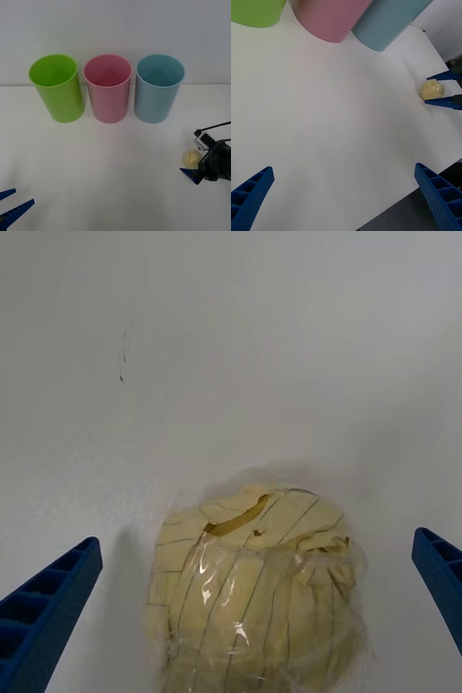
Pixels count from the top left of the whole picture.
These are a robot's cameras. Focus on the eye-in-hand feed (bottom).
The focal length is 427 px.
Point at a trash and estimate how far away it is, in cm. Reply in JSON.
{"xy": [254, 605], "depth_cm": 9.5}
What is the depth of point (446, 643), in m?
0.152
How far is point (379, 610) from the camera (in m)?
0.154
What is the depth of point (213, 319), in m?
0.174
